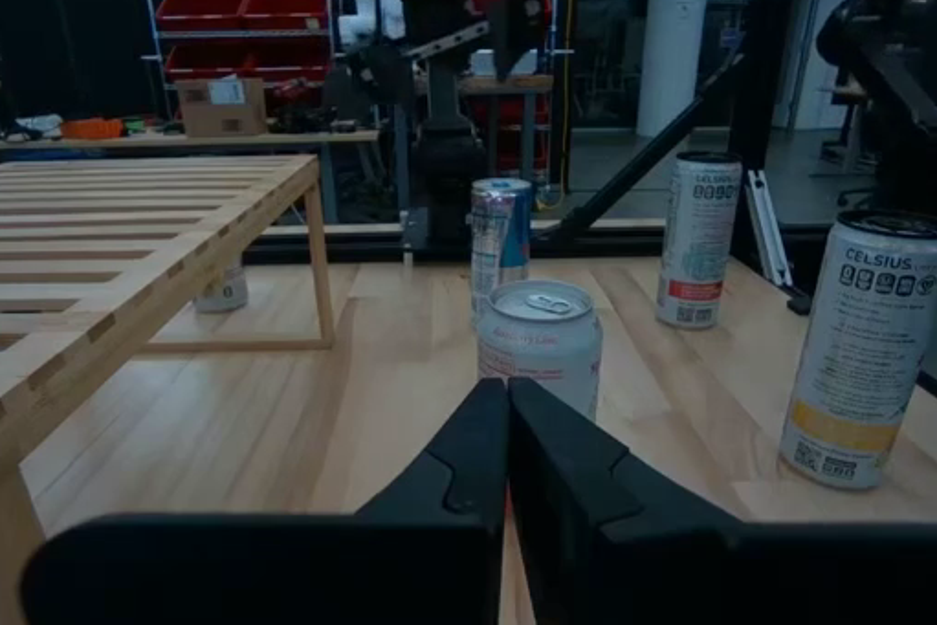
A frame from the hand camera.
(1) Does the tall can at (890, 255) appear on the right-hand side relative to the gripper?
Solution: yes
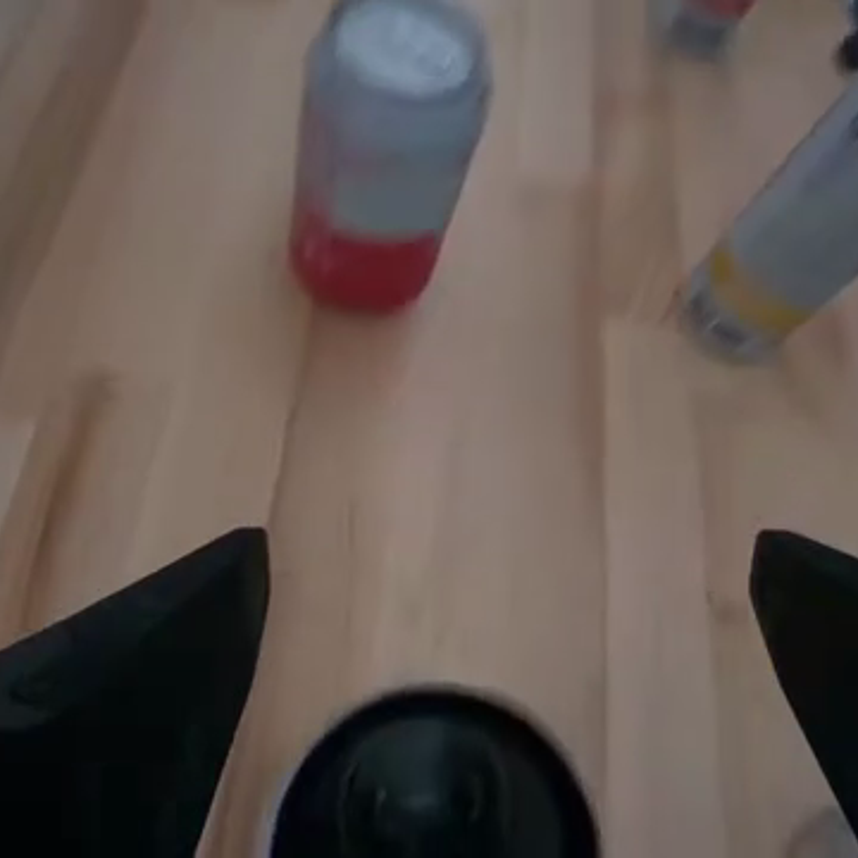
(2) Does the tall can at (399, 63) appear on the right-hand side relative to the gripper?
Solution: no
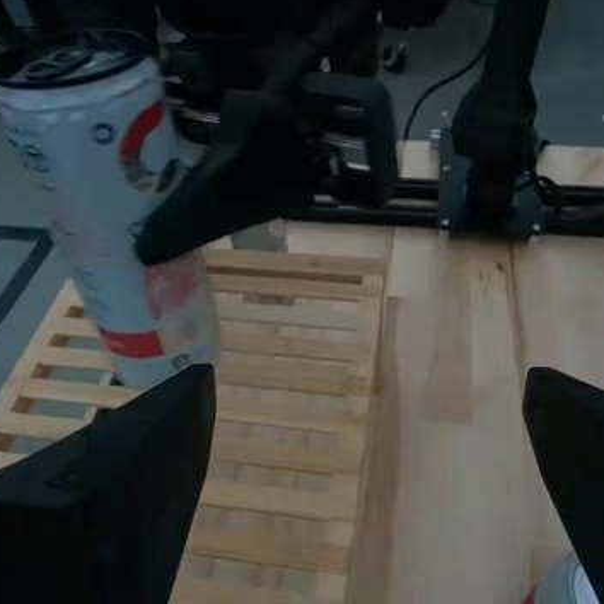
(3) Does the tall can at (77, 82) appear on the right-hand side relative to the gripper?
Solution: no
